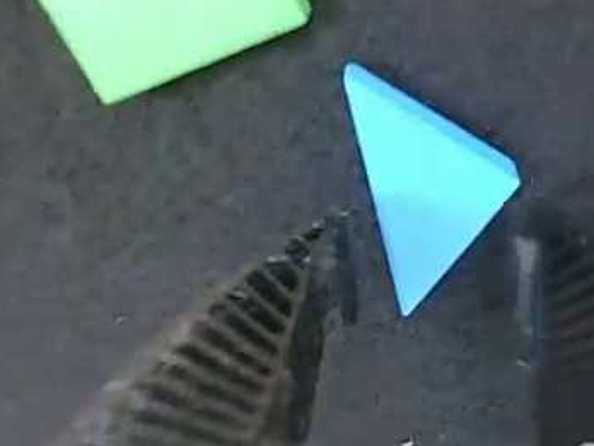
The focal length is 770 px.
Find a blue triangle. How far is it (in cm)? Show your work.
Position in the image: (439, 181)
Edge pixels: (370, 191), (506, 157)
Size in pixels = √((506 - 370)² + (191 - 157)²) = 140 px
Real size ≈ 2.6 cm
Depth = focal length × real size / size in pixels = 770 × 2.6 / 140 = 14.3 cm
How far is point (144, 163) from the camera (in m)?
0.147
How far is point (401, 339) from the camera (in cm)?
16.6
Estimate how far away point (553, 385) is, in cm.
9.4
